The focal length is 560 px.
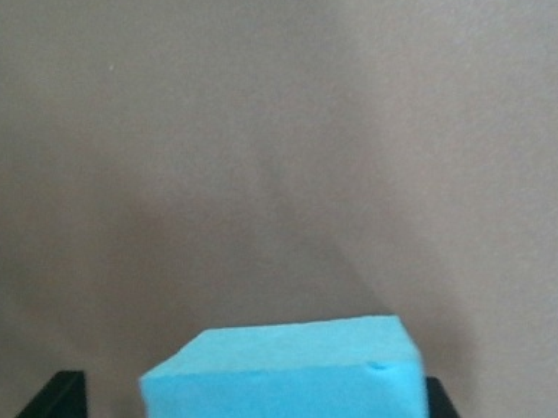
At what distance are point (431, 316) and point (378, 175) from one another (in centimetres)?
4.5

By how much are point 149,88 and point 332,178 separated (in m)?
0.07

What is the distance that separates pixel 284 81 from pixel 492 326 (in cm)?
9.6

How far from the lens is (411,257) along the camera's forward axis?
166mm

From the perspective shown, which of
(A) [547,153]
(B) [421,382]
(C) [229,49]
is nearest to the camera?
(B) [421,382]

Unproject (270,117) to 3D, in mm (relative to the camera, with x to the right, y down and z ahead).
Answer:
(-3, -29, 177)

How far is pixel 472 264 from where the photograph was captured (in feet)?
0.53

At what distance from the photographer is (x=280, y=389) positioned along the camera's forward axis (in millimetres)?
120

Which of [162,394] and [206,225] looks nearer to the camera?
[162,394]

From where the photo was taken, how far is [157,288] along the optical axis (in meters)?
0.19

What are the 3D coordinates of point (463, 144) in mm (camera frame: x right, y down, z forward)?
(54, -19, 162)

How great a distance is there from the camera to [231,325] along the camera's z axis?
18.0cm

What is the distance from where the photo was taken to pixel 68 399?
0.461ft

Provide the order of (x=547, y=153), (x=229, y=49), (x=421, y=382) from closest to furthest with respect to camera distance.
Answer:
(x=421, y=382)
(x=547, y=153)
(x=229, y=49)

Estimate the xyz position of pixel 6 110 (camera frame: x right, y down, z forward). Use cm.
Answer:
(-9.8, -3.6, 20.1)

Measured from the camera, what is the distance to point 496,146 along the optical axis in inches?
6.30

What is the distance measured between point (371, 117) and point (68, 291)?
119 mm

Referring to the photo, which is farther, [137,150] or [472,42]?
[137,150]

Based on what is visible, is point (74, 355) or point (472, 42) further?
point (74, 355)

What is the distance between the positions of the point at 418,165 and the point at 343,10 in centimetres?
5.3

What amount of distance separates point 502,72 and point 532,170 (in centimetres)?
3.0

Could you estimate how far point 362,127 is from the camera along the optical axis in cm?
17.0

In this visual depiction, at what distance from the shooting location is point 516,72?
158 mm
